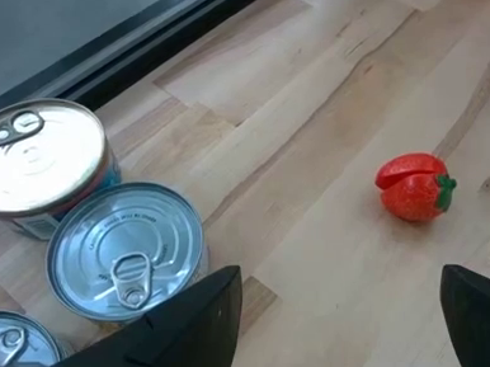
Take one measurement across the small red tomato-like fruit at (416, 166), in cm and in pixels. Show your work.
True span ~ 4.1 cm
Opposite edges: (377, 175), (440, 161)
Apparent span = sqrt((440 - 377)**2 + (175 - 161)**2) = 65 px
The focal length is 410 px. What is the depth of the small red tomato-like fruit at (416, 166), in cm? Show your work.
Distance = focal length * true span / apparent span = 410 * 4.1 / 65 = 25.9 cm
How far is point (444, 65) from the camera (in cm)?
37.1
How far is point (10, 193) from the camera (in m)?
0.234
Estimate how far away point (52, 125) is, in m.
0.261
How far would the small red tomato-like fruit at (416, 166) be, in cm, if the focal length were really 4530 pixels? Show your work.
Distance = focal length * true span / apparent span = 4530 * 4.1 / 65 = 285.7 cm
